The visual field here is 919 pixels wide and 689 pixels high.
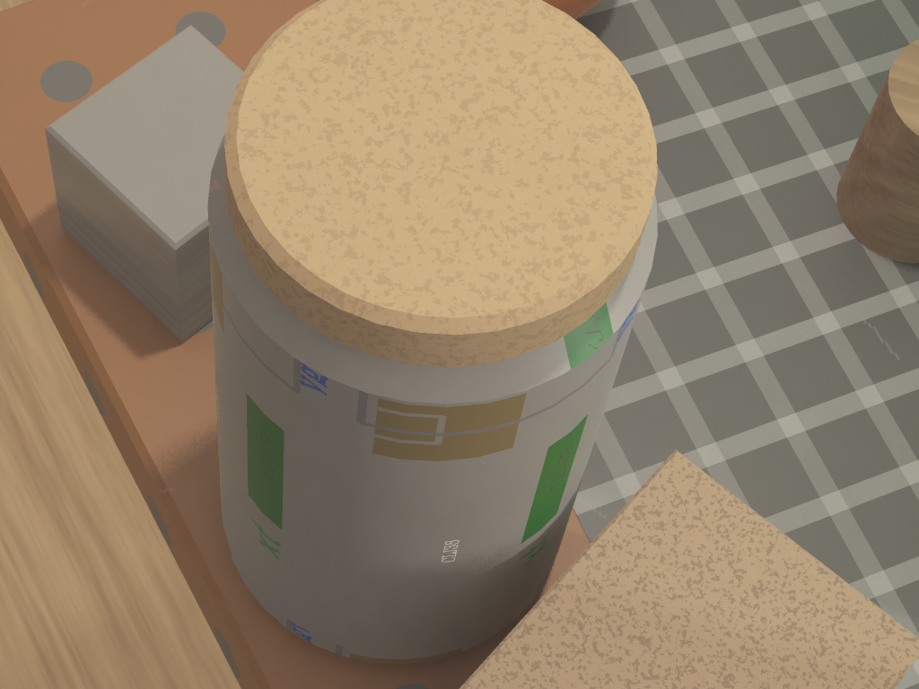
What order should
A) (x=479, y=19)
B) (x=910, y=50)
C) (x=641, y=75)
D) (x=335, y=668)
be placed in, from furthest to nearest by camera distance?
(x=641, y=75) > (x=910, y=50) > (x=335, y=668) > (x=479, y=19)

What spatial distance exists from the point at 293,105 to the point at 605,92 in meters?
0.05

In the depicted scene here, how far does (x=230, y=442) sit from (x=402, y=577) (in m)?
0.04

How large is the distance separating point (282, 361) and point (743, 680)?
0.12 metres

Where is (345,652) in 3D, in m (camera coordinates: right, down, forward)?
(-0.025, 0.068, 0.440)

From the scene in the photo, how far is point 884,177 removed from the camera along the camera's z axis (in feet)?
1.61

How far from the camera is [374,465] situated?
35.6 centimetres

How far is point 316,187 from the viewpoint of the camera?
0.33m

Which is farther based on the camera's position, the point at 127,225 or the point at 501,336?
the point at 127,225

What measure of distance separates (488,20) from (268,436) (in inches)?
3.40

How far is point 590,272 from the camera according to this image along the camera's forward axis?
0.32m

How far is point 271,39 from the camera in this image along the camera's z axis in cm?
34.2

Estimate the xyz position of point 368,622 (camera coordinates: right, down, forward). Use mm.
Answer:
(-19, 59, 422)

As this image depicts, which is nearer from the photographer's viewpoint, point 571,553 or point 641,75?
point 571,553

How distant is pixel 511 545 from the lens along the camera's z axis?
0.40 metres

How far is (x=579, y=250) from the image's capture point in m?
0.33

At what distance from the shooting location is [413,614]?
0.42m
